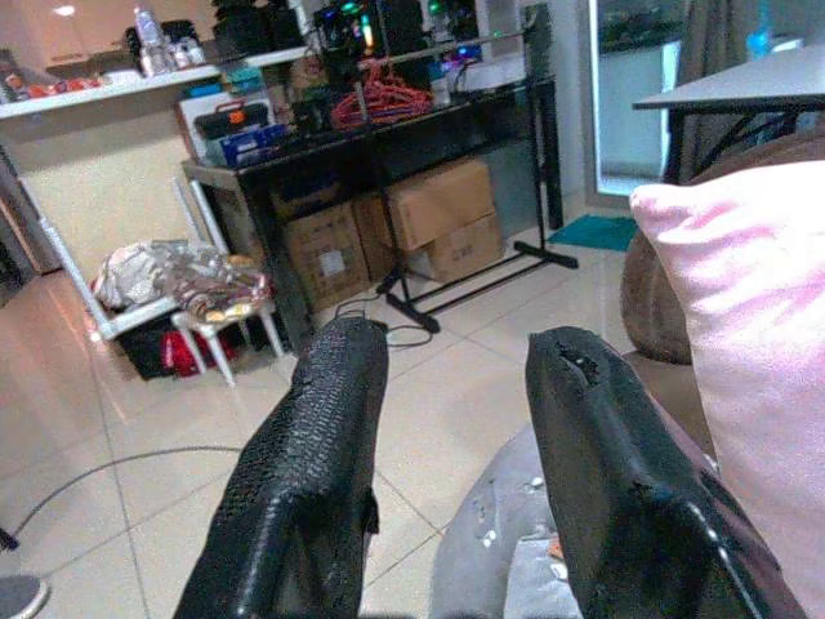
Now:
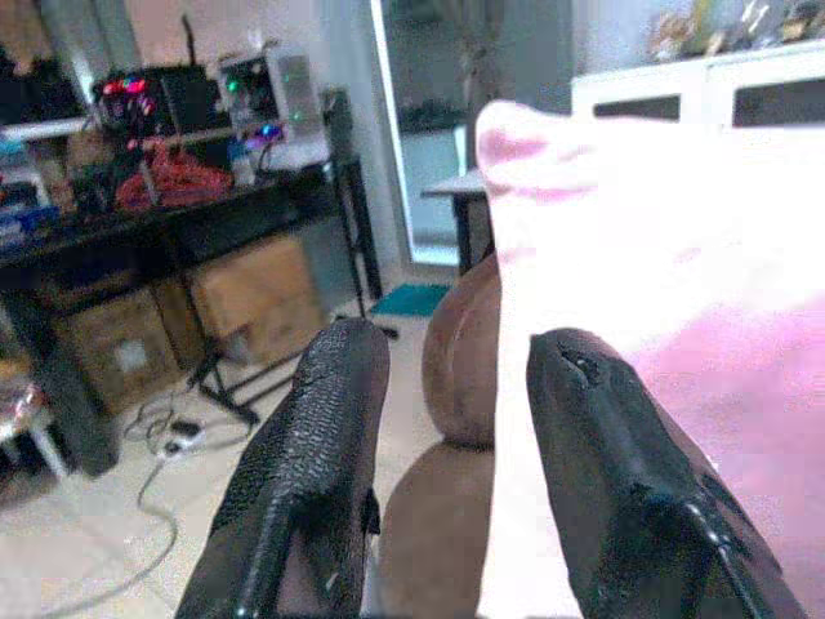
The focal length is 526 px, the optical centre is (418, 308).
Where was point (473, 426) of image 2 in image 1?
[673, 336]
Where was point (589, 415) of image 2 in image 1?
on the gripper
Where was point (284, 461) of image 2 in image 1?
on the gripper
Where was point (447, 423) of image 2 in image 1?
[643, 333]
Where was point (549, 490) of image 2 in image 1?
on the gripper
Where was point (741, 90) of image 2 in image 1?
out of view
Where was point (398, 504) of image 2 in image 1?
hidden
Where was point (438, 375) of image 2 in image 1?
[640, 285]
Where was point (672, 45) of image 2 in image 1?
out of view
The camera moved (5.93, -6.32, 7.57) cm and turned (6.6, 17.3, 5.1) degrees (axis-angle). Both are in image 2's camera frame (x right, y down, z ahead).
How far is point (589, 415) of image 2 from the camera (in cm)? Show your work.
Match in image 1: it moves with the camera, so can't triangulate
Depth by eye: about 7.2 cm
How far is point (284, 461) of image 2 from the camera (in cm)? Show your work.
Match in image 1: it moves with the camera, so can't triangulate
Depth by eye: about 6.2 cm
